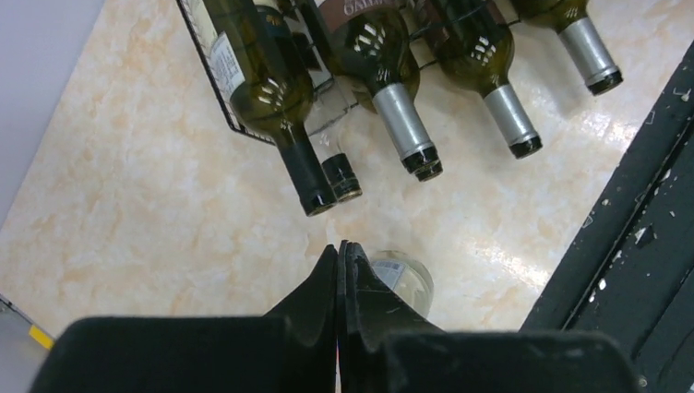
### If you measured straight from point (519, 230) to point (232, 133) with a ruler, what would you get?
15 inches

### How far does point (275, 109) sit from point (51, 334)?
21 inches

### farther from camera: point (51, 334) than point (229, 327)? True or false?
true

### Tell me how far it is between point (229, 327) and point (428, 233).
17 inches

### Give the depth of point (549, 134) relative to the camera.
17 inches

### Which lies at the greater depth: point (275, 109) or point (428, 233)?
point (428, 233)

### From the camera's point of view, which is nearer: point (519, 230) or point (232, 133)?
point (519, 230)

